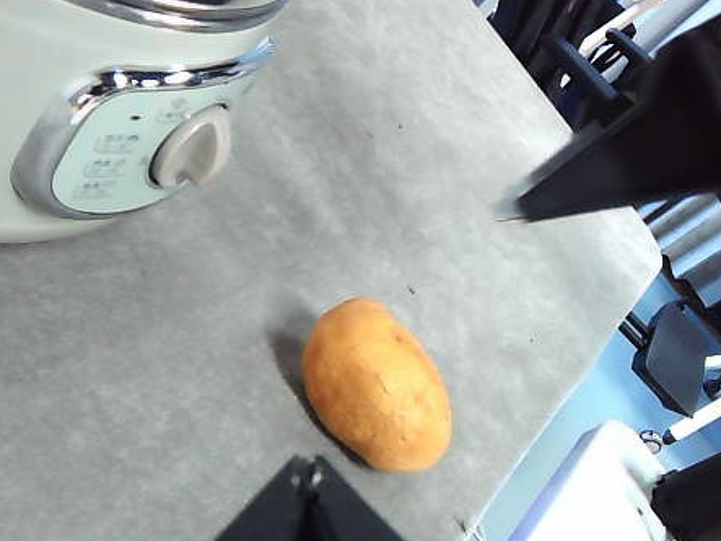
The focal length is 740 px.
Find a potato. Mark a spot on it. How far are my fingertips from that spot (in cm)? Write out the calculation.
Where the fingertips would meet: pixel (306, 481), depth ≈ 13.3 cm
Potato: pixel (376, 388), depth ≈ 34.7 cm
Forward = object depth - fingertip depth = 34.7 - 13.3 = 21.4 cm
Right of the fingertips ≈ 3.3 cm
Down from the fingertips ≈ 0.0 cm
Total distance = sqrt(forward^2 + right^2 + down^2) = sqrt(21.4^2 + 3.3^2 + 0.0^2) = 21.7 cm
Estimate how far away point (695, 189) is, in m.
0.256
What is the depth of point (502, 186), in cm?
67.3
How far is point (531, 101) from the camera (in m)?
0.845
